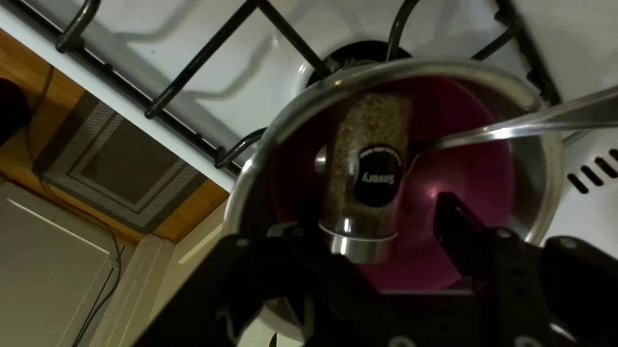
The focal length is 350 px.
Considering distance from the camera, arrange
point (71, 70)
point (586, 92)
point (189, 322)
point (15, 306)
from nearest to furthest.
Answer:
point (189, 322)
point (71, 70)
point (586, 92)
point (15, 306)

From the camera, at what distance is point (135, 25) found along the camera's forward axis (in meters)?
0.248

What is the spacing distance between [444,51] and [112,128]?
1280mm

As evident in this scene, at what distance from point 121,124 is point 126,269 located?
0.624 metres

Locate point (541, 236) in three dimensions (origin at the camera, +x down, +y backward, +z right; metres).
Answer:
(0.034, -0.193, 0.125)

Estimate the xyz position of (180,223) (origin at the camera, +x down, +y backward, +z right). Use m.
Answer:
(0.212, -1.530, -0.568)

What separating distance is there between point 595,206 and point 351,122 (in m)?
0.213

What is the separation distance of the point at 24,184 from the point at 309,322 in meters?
1.694

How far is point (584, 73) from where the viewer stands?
260 mm

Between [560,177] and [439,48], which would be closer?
[560,177]

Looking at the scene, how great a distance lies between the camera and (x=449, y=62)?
0.140 m

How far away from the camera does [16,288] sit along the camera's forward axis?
3.924 ft

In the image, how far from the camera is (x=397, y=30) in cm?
20.8

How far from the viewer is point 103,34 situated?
0.806 ft

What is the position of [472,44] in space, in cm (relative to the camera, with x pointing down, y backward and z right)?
(-9.5, -25.7, 11.6)

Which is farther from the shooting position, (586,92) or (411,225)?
(586,92)

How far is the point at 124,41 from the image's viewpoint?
253mm

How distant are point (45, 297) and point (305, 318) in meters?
1.511

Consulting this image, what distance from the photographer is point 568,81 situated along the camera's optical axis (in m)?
0.264

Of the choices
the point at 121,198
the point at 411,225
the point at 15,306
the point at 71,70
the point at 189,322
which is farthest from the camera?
the point at 121,198

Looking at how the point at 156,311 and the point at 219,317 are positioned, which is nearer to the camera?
the point at 219,317

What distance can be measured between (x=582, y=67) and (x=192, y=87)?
0.952 feet

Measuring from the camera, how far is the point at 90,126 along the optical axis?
124.8 cm
